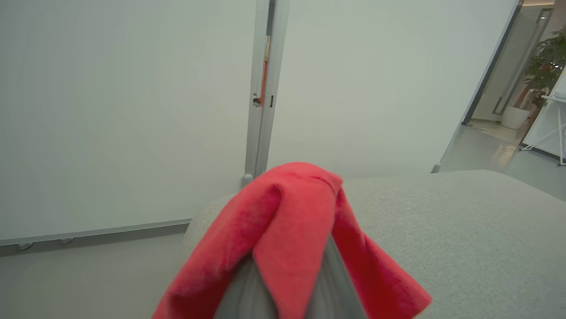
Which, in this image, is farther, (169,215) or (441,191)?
(169,215)

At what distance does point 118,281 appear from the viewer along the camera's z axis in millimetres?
568

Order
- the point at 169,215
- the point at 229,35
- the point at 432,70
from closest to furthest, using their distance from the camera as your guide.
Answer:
the point at 229,35
the point at 169,215
the point at 432,70

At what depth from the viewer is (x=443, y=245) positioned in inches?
14.24

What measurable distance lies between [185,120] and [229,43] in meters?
0.234

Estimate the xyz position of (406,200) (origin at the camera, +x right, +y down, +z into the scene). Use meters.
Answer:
(0.275, 0.092, 0.479)

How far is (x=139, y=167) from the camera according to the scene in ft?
1.989

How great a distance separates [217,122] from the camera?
2.054 ft

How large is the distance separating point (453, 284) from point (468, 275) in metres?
0.042

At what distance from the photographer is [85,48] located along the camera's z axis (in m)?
0.447

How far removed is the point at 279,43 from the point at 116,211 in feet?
2.250

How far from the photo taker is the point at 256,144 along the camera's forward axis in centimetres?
70.4

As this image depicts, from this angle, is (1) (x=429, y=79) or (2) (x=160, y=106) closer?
(2) (x=160, y=106)

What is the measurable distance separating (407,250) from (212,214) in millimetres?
329

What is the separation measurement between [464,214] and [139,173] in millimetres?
829

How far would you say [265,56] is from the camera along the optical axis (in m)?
0.597

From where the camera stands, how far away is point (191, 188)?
0.693 m

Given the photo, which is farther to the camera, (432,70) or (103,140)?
(432,70)

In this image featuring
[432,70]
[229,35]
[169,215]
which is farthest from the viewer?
[432,70]

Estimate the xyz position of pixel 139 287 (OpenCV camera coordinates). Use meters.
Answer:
(-0.381, 0.340, 0.562)

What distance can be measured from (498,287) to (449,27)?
850 mm

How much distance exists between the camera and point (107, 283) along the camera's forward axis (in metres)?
0.555

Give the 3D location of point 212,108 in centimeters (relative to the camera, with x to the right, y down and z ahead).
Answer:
(-19.5, -14.2, 60.5)
